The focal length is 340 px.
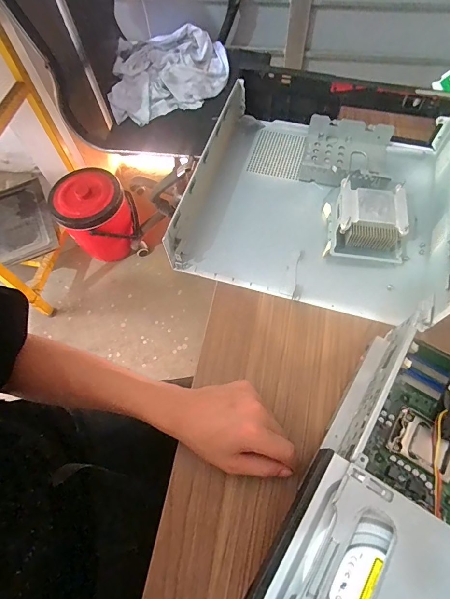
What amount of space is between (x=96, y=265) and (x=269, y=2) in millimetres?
1016

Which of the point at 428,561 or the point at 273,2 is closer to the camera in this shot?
the point at 428,561

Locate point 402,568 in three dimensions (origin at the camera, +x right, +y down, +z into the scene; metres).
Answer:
(0.129, 0.196, 0.244)

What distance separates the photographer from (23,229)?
1175mm

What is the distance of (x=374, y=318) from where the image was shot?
42.0cm

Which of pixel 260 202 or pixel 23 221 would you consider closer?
pixel 260 202

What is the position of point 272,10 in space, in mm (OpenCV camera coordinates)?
(144, -885, 1028)

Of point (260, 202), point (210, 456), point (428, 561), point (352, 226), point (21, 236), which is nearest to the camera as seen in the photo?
point (428, 561)

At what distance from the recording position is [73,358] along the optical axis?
38.0 centimetres

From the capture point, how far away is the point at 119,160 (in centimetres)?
141.1

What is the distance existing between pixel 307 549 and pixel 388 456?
0.137 metres

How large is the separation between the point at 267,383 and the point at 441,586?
213mm

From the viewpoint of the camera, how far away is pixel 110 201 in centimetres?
108.6

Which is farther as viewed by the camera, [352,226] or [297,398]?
[352,226]

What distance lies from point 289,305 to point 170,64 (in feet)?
2.965

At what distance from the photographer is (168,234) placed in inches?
16.28

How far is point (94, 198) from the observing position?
1.077 m

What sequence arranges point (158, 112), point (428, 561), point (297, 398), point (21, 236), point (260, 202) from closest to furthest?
point (428, 561) → point (297, 398) → point (260, 202) → point (158, 112) → point (21, 236)

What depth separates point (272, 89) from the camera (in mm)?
542

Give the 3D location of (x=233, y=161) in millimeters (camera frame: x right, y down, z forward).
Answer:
(15, -225, 548)

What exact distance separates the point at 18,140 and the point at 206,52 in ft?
2.537

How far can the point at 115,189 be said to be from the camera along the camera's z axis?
1.112 meters

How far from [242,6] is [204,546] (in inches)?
52.22
